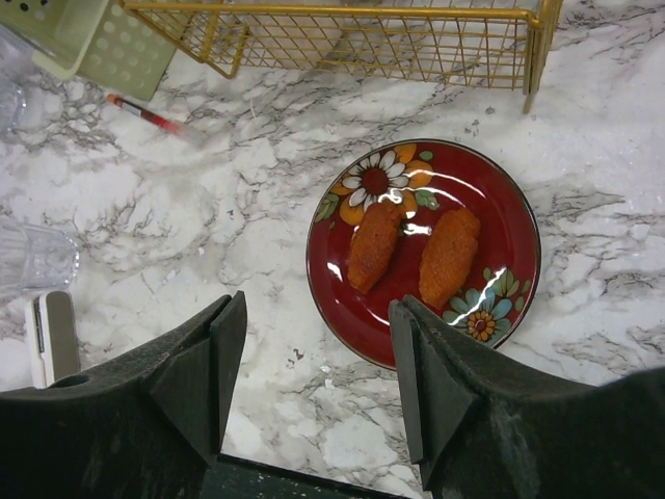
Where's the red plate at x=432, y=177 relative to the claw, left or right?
right

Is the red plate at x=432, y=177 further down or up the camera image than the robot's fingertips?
up

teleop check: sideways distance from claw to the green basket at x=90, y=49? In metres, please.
left: 0.196

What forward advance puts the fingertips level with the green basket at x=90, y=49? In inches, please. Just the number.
10.4

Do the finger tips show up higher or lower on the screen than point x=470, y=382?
higher

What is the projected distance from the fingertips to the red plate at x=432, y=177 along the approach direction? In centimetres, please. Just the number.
14.3

